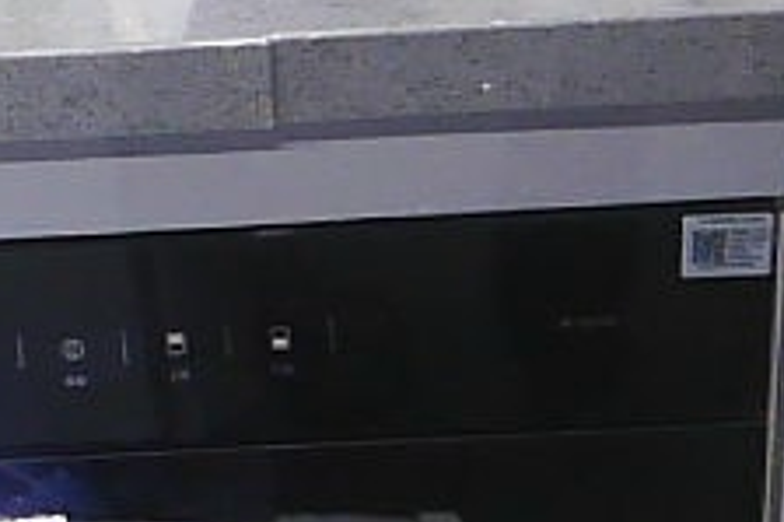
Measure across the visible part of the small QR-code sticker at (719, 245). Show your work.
True size ≈ 3.8 cm
Endpoints: (684, 245), (771, 245)
Size in the image = 771 - 684 = 87 px
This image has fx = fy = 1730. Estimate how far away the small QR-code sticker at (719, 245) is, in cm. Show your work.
Depth = focal length * true size / size in the image = 1730 * 3.8 / 87 = 75.6 cm
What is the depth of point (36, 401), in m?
0.800
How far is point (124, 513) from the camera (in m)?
0.816
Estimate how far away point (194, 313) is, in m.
0.784
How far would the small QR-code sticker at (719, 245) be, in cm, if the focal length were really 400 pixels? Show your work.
Depth = focal length * true size / size in the image = 400 * 3.8 / 87 = 17.5 cm
